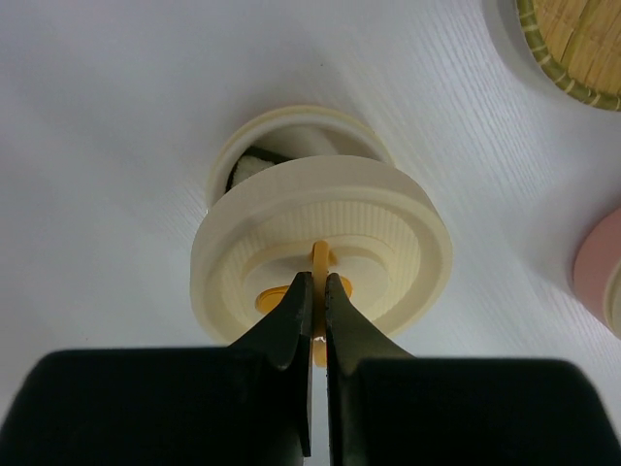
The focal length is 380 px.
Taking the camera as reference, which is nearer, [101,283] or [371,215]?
[371,215]

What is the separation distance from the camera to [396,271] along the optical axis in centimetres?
17.0

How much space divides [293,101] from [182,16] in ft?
0.261

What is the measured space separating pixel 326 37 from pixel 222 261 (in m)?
0.160

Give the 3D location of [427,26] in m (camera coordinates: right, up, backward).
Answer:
(0.068, 0.125, -0.228)

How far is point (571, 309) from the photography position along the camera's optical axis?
12.53 inches

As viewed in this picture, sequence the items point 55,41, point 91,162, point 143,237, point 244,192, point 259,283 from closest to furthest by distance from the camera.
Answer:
point 244,192 → point 259,283 → point 55,41 → point 91,162 → point 143,237

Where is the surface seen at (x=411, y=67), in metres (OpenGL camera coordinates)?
(0.061, 0.104, -0.236)

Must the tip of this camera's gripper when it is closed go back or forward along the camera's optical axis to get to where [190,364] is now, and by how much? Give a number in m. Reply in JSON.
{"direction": "back", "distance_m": 0.115}

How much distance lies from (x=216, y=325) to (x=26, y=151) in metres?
0.192

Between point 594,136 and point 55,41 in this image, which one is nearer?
point 55,41

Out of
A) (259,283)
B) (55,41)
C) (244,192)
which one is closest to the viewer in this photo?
(244,192)

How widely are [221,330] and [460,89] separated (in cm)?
20.6

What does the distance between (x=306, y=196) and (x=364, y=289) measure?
62mm

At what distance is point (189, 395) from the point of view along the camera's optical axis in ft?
0.106

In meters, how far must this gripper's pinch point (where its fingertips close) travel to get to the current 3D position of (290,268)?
0.013

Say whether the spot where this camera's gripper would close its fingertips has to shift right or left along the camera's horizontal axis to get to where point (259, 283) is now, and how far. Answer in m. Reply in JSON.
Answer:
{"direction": "left", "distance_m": 0.024}

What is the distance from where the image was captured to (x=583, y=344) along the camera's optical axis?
33.4cm

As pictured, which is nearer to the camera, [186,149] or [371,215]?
[371,215]

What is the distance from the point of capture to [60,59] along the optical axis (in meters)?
0.226

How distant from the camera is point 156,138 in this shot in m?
0.246

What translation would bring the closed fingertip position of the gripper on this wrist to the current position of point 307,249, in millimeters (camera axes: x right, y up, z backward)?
(-4, 13, 1)

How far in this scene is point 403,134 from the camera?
25.3 cm

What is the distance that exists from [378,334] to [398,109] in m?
0.194

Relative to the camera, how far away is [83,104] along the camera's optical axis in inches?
9.30

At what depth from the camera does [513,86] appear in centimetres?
24.4

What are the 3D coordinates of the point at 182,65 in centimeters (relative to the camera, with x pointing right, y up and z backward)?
(-8.1, 10.3, -23.0)
